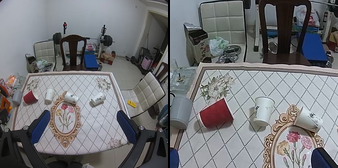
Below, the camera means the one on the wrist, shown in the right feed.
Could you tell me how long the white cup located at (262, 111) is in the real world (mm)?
106 mm
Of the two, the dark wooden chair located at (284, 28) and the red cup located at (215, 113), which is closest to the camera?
the red cup
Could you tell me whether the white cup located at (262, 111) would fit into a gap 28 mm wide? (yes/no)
no
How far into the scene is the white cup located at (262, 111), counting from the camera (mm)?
546 mm
